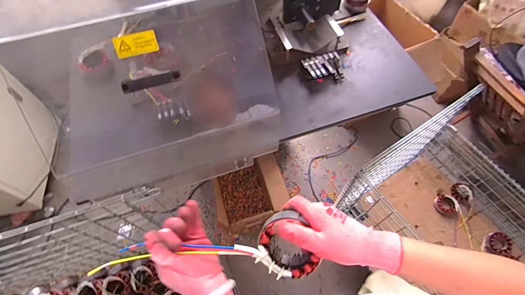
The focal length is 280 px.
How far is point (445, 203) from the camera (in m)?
1.25
